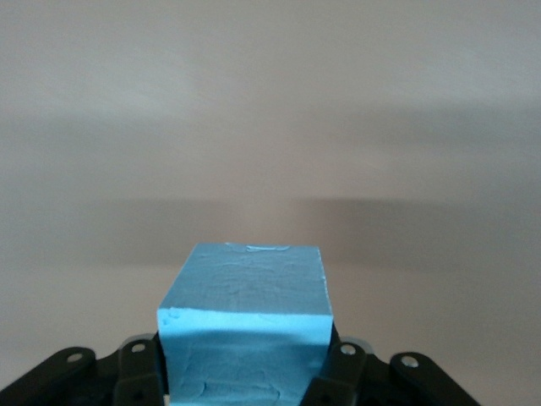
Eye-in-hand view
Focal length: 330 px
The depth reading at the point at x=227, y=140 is 11 inches.
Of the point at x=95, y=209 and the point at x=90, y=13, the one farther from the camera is the point at x=95, y=209.
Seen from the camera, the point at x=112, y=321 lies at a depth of 13 inches.
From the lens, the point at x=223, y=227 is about 12 inches away.
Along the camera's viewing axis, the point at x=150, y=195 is 12 inches out.
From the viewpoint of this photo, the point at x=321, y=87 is 10 inches away.
